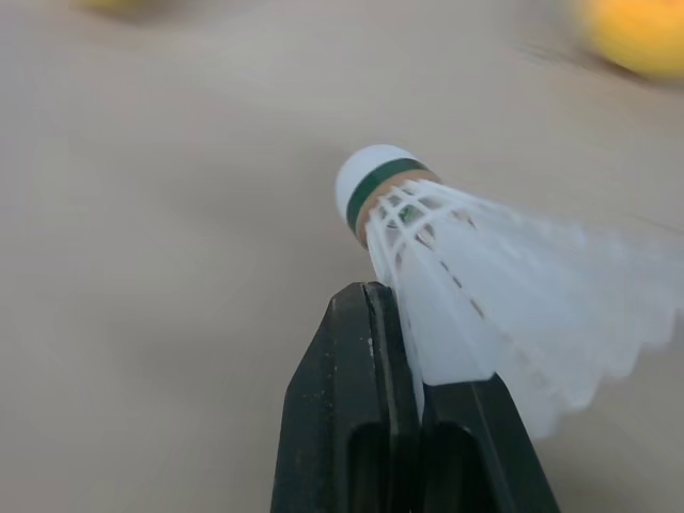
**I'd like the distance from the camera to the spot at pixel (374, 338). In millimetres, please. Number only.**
66

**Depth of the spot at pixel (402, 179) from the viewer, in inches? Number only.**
4.2

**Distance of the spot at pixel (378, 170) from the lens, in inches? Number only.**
4.3

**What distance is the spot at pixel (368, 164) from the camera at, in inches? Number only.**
4.5

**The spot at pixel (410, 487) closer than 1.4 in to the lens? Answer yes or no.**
No

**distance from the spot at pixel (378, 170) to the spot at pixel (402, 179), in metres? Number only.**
0.007

